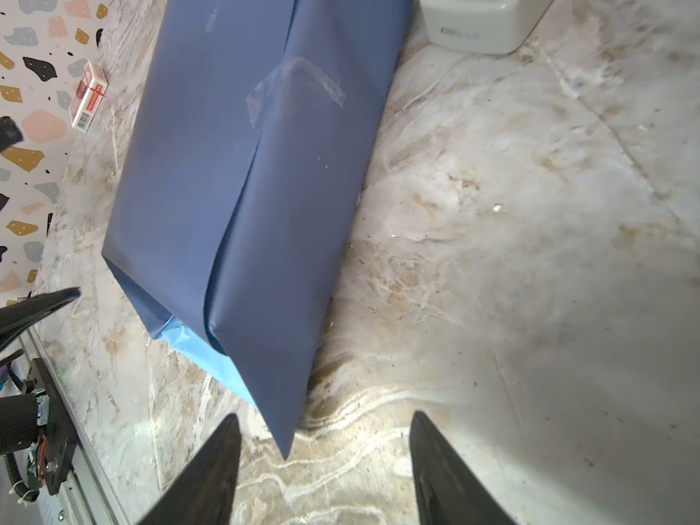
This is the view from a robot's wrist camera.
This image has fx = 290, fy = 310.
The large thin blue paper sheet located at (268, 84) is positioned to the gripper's left.
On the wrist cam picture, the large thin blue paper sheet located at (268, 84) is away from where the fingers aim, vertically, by 9.3 centimeters up.
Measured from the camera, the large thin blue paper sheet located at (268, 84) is 12.0 centimeters away.
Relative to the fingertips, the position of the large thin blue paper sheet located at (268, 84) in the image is higher.
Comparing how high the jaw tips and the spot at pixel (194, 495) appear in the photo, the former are higher.
